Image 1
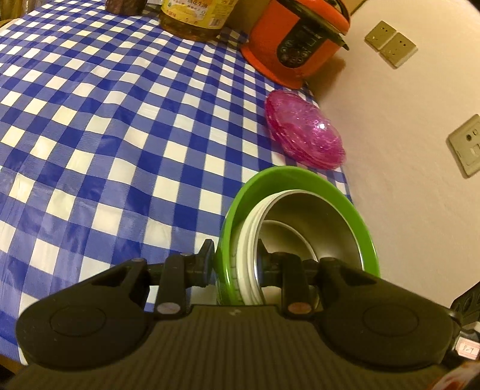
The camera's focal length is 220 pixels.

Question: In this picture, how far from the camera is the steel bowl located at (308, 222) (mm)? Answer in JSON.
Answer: {"estimate_mm": 181}

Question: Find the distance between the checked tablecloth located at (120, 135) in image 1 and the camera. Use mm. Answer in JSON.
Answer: {"estimate_mm": 244}

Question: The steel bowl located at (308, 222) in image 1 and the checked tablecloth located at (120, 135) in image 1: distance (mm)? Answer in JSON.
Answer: {"estimate_mm": 233}

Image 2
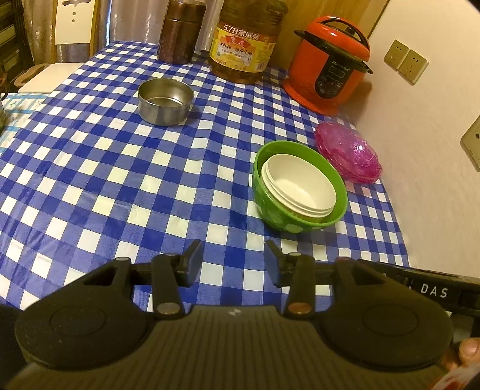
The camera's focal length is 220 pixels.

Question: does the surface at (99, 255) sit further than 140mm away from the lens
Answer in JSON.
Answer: {"estimate": true}

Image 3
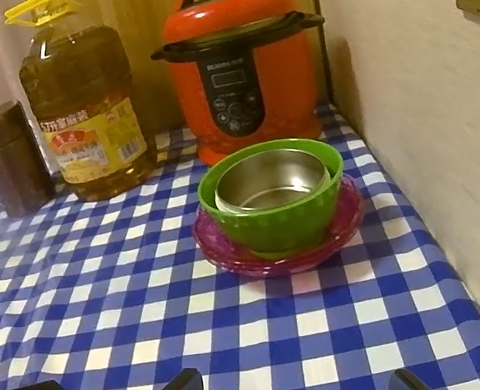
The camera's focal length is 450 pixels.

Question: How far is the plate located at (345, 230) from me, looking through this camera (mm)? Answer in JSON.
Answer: {"estimate_mm": 425}

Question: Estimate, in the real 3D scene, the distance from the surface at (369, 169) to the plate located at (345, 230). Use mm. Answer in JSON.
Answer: {"estimate_mm": 201}

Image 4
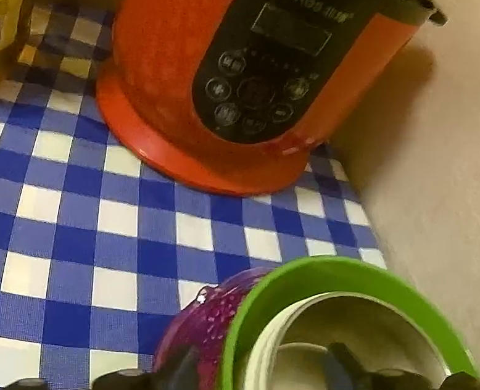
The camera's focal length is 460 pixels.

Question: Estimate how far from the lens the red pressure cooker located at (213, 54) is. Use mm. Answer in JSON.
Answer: {"estimate_mm": 271}

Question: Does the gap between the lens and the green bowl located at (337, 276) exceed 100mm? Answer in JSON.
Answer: {"estimate": true}

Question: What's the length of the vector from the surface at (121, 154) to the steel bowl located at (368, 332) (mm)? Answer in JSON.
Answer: {"estimate_mm": 228}

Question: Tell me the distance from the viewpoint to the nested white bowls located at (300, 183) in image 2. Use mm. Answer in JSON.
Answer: {"estimate_mm": 362}

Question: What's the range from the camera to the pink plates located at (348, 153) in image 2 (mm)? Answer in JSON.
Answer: {"estimate_mm": 498}

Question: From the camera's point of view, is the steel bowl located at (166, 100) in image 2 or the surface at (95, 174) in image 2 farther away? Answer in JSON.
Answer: {"estimate": "steel bowl located at (166, 100) in image 2"}

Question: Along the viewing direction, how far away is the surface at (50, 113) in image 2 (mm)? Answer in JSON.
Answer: {"estimate_mm": 331}

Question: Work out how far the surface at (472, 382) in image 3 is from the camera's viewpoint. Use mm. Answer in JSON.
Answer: {"estimate_mm": 293}

